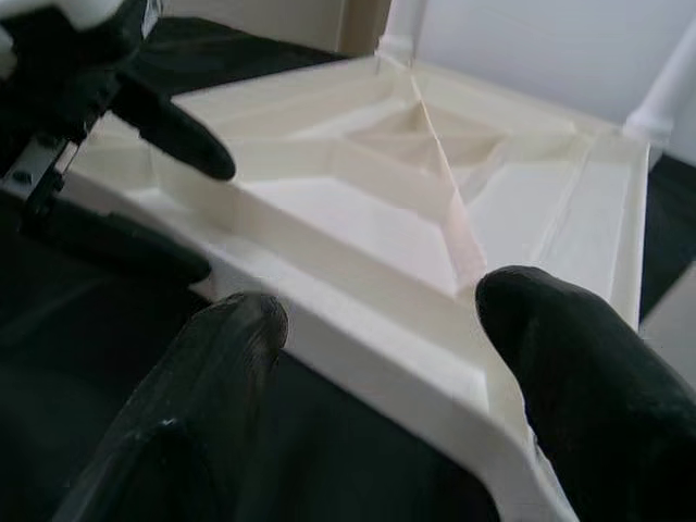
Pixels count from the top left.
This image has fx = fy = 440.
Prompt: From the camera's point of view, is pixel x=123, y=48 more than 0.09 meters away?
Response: Yes.

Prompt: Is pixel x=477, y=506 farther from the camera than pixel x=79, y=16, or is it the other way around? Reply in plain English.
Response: Pixel x=477, y=506, it's more distant.

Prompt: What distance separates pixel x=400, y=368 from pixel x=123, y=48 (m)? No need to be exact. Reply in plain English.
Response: About 0.14 meters apart.

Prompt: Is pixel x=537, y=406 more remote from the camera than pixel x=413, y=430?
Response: No.

